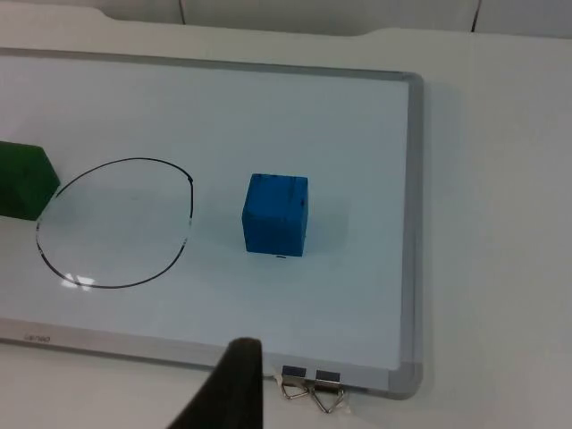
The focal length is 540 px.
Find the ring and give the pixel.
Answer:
[114,224]

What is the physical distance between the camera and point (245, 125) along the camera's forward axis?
0.589m

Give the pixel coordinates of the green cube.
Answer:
(24, 181)

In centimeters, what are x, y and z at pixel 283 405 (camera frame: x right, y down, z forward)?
(-0.1, 12.6, 39.1)

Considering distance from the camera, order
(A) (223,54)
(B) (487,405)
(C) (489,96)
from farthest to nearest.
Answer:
1. (A) (223,54)
2. (C) (489,96)
3. (B) (487,405)

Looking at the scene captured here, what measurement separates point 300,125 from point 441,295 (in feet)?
0.800

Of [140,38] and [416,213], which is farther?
[140,38]

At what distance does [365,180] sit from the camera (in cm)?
52.8

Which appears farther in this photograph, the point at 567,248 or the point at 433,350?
the point at 567,248

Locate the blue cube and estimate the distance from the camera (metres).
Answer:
[275,215], 0.435 metres

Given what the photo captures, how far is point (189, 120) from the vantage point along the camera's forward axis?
1.963 feet

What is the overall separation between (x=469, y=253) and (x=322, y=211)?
134mm

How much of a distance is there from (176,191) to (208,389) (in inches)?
17.62

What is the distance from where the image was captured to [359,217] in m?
0.498

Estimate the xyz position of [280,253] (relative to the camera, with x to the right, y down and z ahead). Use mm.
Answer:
(-4, 20, 469)

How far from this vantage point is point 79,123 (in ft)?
1.975

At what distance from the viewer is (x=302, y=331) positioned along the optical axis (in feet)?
1.387

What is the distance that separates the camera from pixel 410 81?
62.8 cm

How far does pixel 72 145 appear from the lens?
0.579 m

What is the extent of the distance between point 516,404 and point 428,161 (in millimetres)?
252
